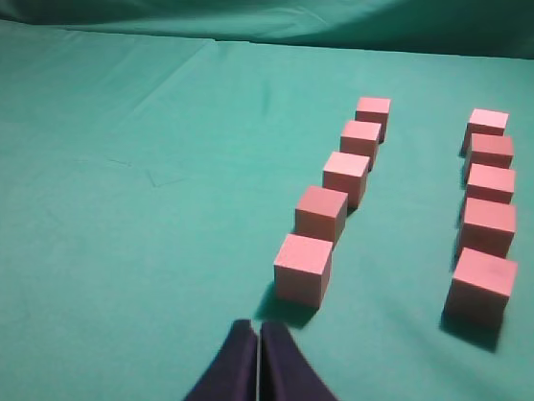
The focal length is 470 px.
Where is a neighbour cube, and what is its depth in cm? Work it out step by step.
Position in the image: (483, 277)
Edges: (471, 320), (490, 256)
Apparent span = √((490 − 471)² + (320 − 256)²) = 67 px
Actual span ≈ 3.8 cm
Distance = focal length × actual span ÷ apparent span = 470 × 3.8 ÷ 67 = 26.7 cm
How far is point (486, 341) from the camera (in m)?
0.255
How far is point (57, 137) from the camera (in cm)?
47.3
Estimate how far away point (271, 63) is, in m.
0.595
